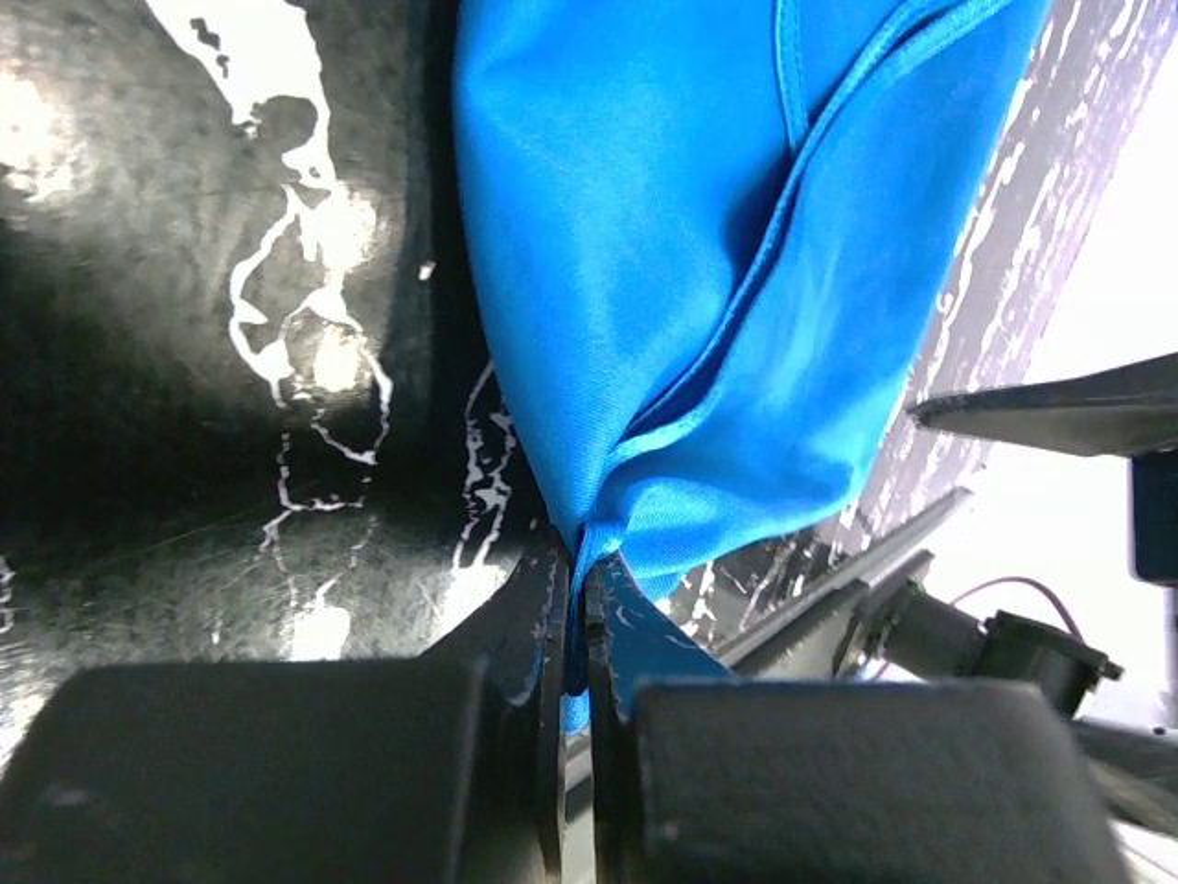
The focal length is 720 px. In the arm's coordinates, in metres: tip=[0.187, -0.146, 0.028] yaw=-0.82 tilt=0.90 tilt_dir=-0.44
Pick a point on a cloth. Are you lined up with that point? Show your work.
Cloth: pixel (718, 192)
Where the gripper would land, going straight down: (512, 501)
Error right in the image ≈ 0.062 m
Error up in the image ≈ 0.058 m
Image right, in the arm's axes = (cos(yaw), sin(yaw)) = (cos(-0.82), sin(-0.82)) = (0.682, -0.731)
Image up, in the arm's axes = (-sin(yaw), cos(yaw)) = (0.731, 0.682)
Move = error right · image right + error up · image up = 0.062 · (0.682, -0.731) + 0.058 · (0.731, 0.682) = (0.085, -0.006) m
New position = tip + move = (0.187, -0.146) + (0.085, -0.006) = (0.272, -0.152) m
Distance to move = √(0.085² + (-0.006)²) = 0.085 m
Lined up (within 0.02 m)? 0.085 ≥ 0.02, so no
